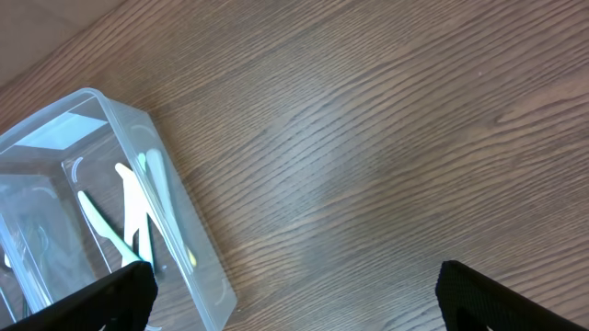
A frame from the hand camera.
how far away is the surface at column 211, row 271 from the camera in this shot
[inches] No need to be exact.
15 inches
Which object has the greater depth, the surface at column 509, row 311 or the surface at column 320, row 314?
The surface at column 320, row 314
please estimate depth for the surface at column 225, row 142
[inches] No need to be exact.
16 inches
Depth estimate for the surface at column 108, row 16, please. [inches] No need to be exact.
17 inches
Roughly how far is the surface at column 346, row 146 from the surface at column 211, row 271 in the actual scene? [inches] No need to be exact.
9 inches
